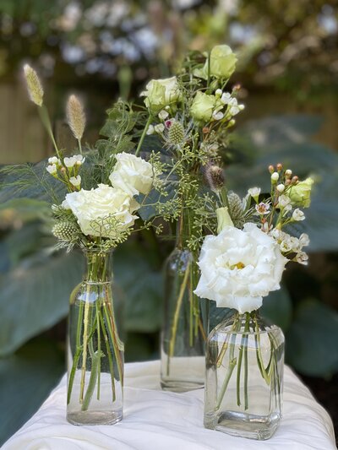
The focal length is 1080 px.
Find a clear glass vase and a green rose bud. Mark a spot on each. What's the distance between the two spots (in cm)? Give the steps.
Clear glass vase: at (182, 321), depth: about 117.2 cm
Green rose bud: at (219, 63), depth: about 109.6 cm
Gap in the image plane: about 27.1 cm
Depth gap = 117.2 - 109.6 = 7.6 cm
Total distance = sqrt(gap in the image plane^2 + depth gap^2) = sqrt(27.1^2 + 7.6^2) = 28.1 cm
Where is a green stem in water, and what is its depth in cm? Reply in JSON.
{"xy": [178, 310], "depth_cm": 117.0}
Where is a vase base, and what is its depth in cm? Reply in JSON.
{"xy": [243, 425], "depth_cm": 99.7}
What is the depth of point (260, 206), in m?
0.972
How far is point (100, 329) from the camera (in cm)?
101.8
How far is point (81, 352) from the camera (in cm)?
101.8
